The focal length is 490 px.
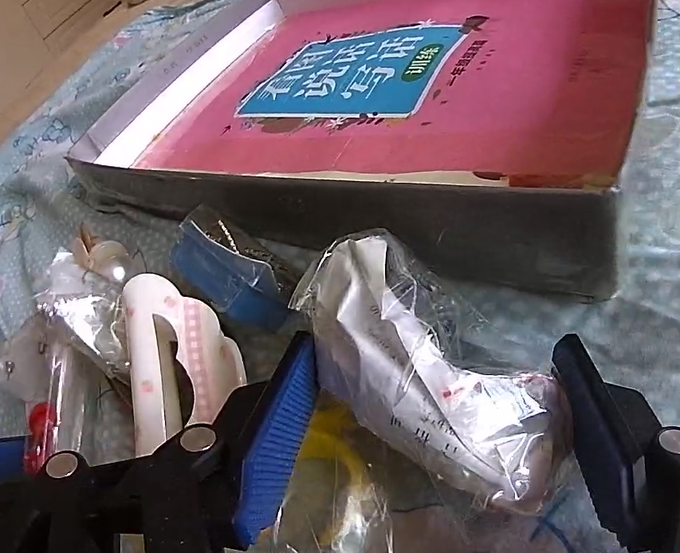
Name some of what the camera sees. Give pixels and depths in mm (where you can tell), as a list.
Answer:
- shallow grey cardboard tray [442, 233]: 128 mm
- pink book [408, 80]: 216 mm
- yellow ring [341, 455]

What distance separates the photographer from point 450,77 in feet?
0.676

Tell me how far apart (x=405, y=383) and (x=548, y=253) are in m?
0.051

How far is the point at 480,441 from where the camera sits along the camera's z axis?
89 mm

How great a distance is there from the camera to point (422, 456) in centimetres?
9.3

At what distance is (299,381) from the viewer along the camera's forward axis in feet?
0.343

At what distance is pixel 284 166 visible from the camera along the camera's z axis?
8.59 inches

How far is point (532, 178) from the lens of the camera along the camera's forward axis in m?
0.151

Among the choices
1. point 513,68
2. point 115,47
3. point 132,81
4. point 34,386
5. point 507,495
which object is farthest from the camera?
point 115,47

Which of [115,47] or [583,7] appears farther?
[115,47]

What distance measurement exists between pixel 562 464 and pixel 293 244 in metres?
0.122

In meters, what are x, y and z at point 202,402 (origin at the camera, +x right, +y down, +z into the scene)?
(-0.041, 0.037, 0.136)

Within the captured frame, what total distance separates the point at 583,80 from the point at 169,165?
226 mm

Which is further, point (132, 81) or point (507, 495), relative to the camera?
point (132, 81)

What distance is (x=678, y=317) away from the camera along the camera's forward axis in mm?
105

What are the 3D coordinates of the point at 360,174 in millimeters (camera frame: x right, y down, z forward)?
(8, -40, 191)

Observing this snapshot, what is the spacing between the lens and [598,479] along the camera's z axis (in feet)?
0.246

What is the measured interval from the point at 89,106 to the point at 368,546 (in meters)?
0.493
